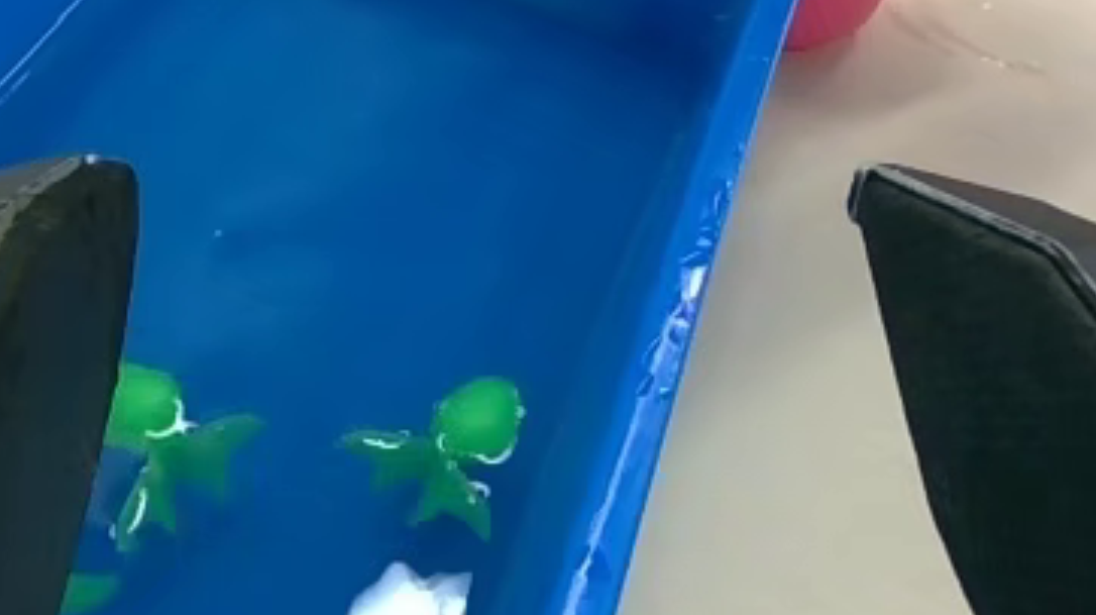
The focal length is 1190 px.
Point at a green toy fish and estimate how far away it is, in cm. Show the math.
Position in the image: (476, 422)
Edge pixels: (357, 430), (502, 460)
Apparent size = √((502 − 357)² + (460 − 430)²) = 148 px
Physical size ≈ 3.1 cm
Depth = focal length × physical size / apparent size = 1190 × 3.1 / 148 = 24.9 cm
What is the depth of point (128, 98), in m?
0.316
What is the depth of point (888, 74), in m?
0.408
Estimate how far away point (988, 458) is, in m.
0.077
